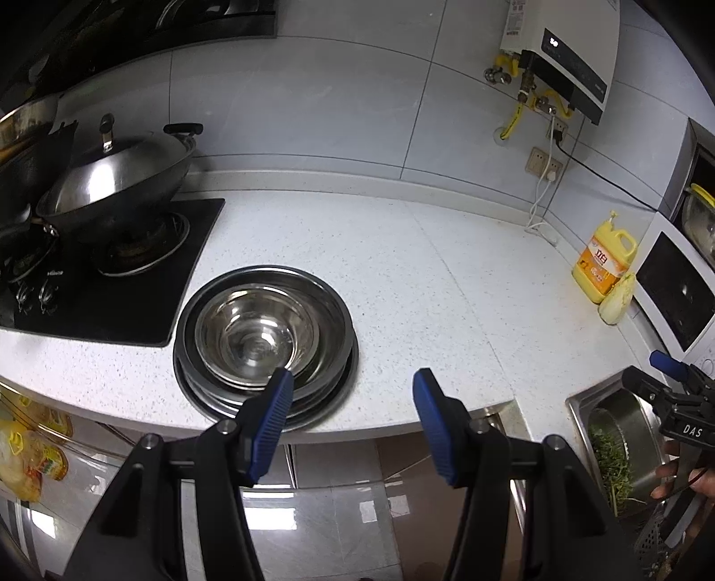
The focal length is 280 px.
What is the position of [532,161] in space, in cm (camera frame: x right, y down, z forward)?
(55.0, -42.7, 63.2)

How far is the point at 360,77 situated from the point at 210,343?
590 mm

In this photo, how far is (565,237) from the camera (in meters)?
0.700

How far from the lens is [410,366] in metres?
0.319

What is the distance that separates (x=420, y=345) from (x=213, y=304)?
0.255 metres

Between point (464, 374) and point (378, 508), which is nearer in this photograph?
point (464, 374)

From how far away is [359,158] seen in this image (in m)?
0.601

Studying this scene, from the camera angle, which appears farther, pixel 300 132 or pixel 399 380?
pixel 300 132

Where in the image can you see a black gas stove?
[112,291]

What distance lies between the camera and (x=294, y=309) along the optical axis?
299mm

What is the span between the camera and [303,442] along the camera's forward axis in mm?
255

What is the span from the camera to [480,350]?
1.168 feet

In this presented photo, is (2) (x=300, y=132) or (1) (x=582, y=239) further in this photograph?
(1) (x=582, y=239)

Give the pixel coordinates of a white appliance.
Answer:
(675,291)

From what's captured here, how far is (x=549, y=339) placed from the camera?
1.311ft

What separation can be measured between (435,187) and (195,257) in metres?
0.600

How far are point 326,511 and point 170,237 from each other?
3.157 feet

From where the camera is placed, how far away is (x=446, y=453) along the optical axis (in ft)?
0.238

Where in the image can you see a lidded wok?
[116,179]

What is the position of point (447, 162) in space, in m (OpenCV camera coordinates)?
(0.246, -0.367, 0.631)
